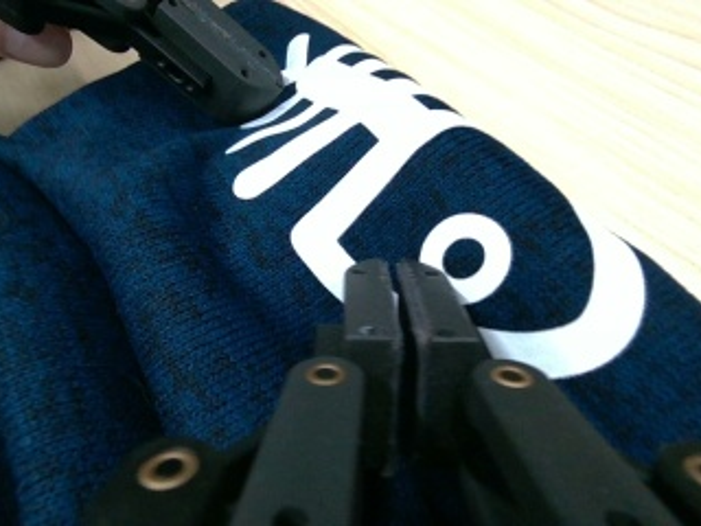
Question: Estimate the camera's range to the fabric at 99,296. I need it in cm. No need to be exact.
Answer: 11 cm

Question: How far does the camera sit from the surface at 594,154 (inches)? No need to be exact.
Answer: 7 in

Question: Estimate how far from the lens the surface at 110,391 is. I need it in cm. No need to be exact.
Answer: 9 cm

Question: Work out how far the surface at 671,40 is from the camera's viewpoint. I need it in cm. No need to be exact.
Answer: 21 cm

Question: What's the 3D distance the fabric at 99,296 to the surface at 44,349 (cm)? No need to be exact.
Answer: 2 cm

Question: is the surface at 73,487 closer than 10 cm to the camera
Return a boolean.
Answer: true

